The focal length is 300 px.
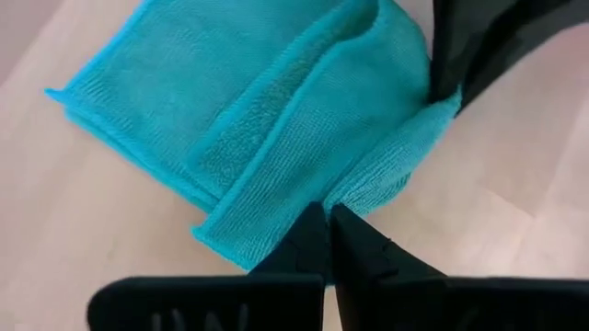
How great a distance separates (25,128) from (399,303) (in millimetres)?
170

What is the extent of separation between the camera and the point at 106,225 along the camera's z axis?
138 mm

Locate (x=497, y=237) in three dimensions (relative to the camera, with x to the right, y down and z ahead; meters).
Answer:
(0.118, 0.040, 0.173)

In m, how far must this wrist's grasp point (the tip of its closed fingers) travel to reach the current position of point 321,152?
0.05

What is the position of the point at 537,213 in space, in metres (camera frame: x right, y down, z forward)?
(0.146, 0.027, 0.179)

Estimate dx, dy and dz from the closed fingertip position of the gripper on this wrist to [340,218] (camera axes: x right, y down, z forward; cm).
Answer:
(0.3, -0.4, -2.1)

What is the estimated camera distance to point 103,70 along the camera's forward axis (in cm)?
14.4

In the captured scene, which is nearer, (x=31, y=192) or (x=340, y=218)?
(x=340, y=218)

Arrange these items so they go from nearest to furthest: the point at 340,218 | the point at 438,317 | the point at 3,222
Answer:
1. the point at 438,317
2. the point at 340,218
3. the point at 3,222

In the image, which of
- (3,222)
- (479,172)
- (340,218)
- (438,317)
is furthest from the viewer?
(479,172)

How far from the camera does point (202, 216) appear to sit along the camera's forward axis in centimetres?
14.7

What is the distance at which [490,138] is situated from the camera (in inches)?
6.91

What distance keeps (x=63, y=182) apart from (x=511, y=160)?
24.1cm

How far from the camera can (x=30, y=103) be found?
0.14 metres

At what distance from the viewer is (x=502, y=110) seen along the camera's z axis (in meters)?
0.18

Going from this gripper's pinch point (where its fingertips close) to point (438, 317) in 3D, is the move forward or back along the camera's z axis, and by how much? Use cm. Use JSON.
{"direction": "back", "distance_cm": 7.3}

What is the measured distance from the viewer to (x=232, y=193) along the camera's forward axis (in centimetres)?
13.9

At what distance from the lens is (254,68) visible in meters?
0.16

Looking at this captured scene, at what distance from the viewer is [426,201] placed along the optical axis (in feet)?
0.55

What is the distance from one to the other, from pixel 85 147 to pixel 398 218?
16.1cm

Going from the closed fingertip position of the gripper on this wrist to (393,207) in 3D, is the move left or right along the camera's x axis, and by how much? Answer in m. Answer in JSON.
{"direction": "right", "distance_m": 0.043}

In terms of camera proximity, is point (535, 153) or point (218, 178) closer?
point (218, 178)

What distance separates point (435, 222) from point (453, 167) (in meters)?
0.03

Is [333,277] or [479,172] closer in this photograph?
[333,277]

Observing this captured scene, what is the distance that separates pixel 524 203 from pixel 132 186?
0.22 m

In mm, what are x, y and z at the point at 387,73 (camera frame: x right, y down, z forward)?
(48, -51, 158)

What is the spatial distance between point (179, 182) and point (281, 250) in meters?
0.09
